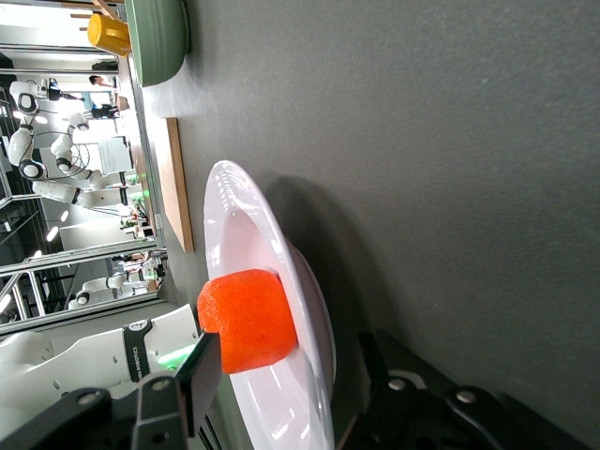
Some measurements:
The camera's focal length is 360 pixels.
what is distance of the spot at pixel [488, 316] to the camera
Tell me briefly.
4.0 inches, roughly.

Estimate the distance from the camera to the spot at pixel [277, 346]. Tell me briefly.
About 8.7 inches from the camera.

What distance separates the spot at pixel [294, 403] from the camera? Tell me briefly.
I'd estimate 9.1 inches.

Where along the depth axis is the spot at pixel [300, 277], counting from the camera? Tell me briefly.
It's 6.5 inches away.

I'd like the distance from the camera to the spot at pixel [348, 392]. Tell me briefly.
The spot at pixel [348, 392] sits about 7.3 inches away.

How far away from the viewer does the spot at pixel [23, 167] sit? Tell me briefly.
About 80.2 inches.

distance from the spot at pixel [302, 74] to the spot at pixel [277, 346]? Tell me briefly.
Roughly 6.1 inches in a straight line.

How far is the spot at pixel [300, 277] located from the spot at pixel [23, 167]? Tell me briefly.
That's roughly 97.5 inches.

